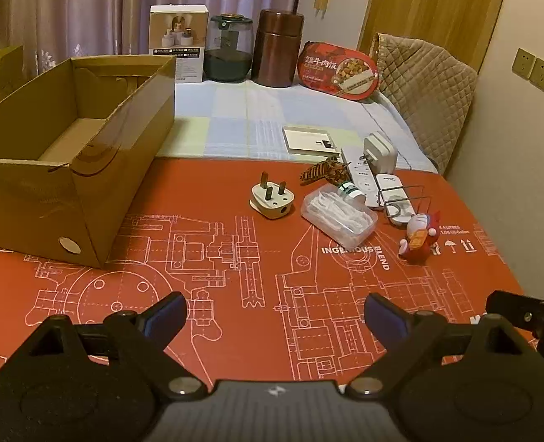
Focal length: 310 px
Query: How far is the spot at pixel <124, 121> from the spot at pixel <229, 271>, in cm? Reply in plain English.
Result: A straight line from the spot at pixel <124, 121> to the spot at pixel <229, 271> would be 19.5 cm long.
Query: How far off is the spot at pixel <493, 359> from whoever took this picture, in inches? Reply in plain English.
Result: Relative to the camera, the spot at pixel <493, 359> sits at a depth of 2.2 in.
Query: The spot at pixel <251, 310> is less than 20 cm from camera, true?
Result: No
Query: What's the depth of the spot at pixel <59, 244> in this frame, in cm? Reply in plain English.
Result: From where the picture was taken, the spot at pixel <59, 244> is about 25.9 cm away.
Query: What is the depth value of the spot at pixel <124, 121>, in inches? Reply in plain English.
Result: The range from the camera to the spot at pixel <124, 121> is 11.5 in.
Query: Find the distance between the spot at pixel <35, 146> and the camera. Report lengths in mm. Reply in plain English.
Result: In camera coordinates, the spot at pixel <35, 146> has a depth of 364 mm.
